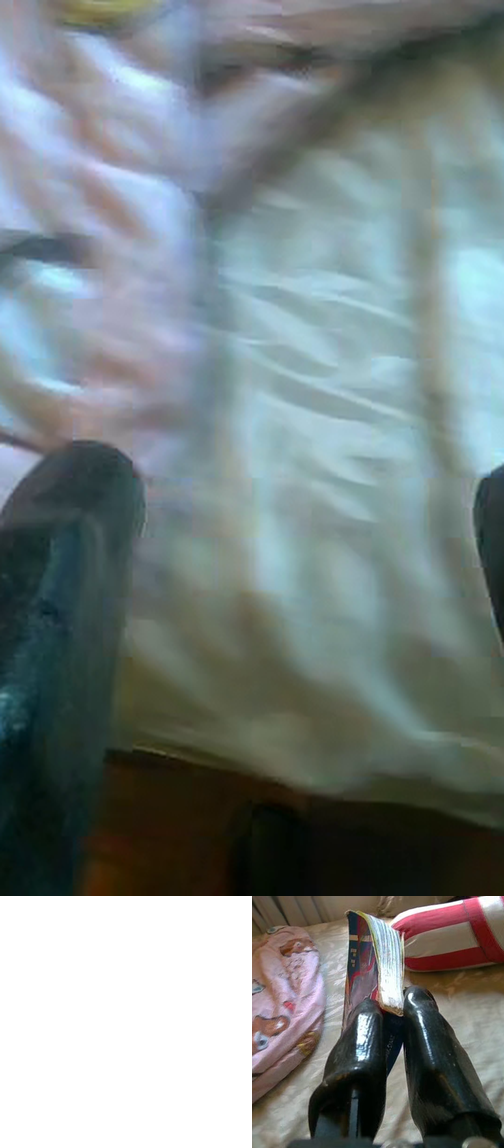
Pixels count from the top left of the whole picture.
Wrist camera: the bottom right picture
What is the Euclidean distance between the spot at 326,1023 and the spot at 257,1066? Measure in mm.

225 millimetres.

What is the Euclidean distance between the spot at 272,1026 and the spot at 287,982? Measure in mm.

225 millimetres.

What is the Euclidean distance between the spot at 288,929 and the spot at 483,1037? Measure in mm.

1029 millimetres.

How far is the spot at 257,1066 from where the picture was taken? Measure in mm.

466 millimetres.

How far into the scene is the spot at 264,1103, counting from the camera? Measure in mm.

477 millimetres.

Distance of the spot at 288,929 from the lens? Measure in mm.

1054 millimetres.

